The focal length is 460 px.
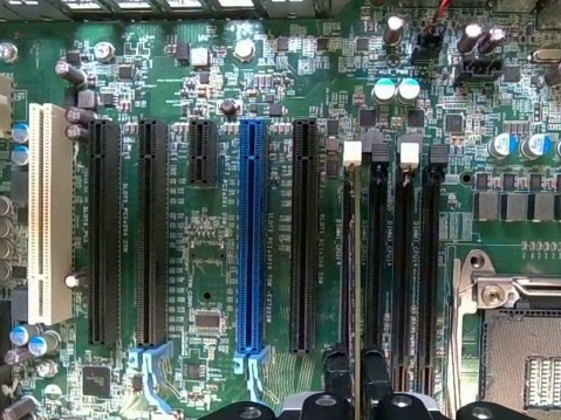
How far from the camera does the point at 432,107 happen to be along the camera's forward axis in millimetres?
179

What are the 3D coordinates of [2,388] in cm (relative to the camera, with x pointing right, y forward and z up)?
(-11.5, 19.6, -7.5)

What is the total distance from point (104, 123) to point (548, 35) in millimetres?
177

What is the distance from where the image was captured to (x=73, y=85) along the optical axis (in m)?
0.20

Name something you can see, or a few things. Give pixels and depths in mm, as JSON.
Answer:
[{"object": "ram", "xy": [348, 267], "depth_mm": 179}, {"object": "empty processor socket", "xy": [553, 359], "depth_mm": 167}]

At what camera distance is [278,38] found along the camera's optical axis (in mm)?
189

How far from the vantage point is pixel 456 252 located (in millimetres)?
175

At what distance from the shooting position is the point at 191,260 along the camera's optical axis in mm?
191

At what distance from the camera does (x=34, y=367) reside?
0.20 meters

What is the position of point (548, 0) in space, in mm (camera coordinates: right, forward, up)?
(96, 161, 75)

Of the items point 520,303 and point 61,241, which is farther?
point 61,241

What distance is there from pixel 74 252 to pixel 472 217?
6.40 inches

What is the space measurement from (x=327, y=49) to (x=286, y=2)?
0.076 ft

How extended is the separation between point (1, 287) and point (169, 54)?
0.12 meters

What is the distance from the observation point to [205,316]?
7.46 inches

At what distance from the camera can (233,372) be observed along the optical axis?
7.37 inches
